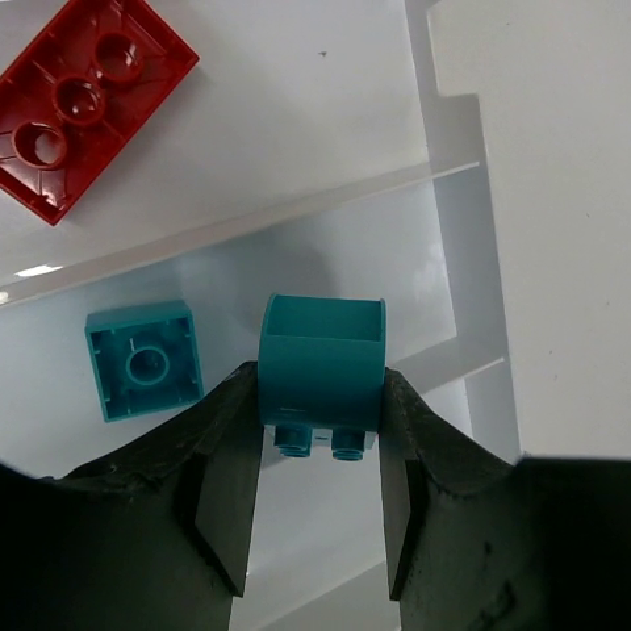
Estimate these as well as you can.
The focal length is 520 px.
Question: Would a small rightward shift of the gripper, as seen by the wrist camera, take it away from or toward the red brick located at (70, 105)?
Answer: away from

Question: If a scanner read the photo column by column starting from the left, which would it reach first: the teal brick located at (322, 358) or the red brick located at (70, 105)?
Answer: the red brick

